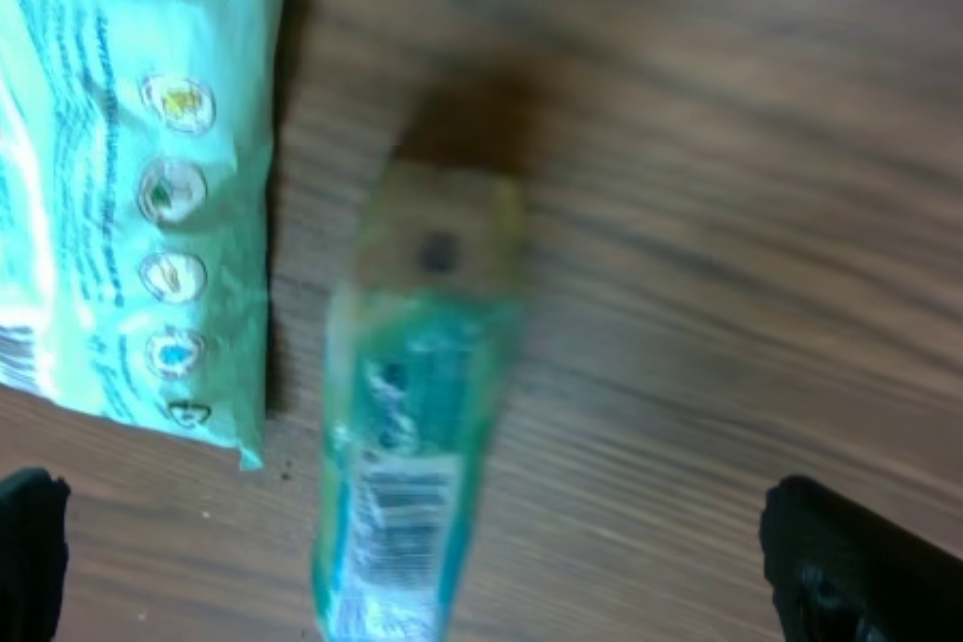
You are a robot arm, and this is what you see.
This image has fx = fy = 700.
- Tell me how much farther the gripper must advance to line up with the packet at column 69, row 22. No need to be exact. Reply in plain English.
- The remaining forward travel before the fingers are even with the packet at column 69, row 22 is 4 centimetres.
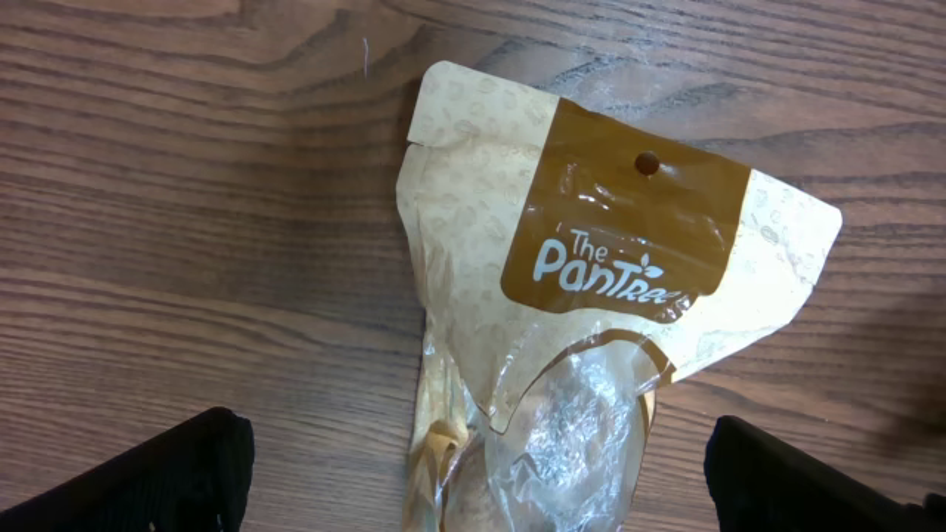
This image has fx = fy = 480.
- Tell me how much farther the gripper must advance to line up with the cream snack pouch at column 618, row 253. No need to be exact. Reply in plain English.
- The remaining forward travel before the fingers are even with the cream snack pouch at column 618, row 253 is 6 centimetres.
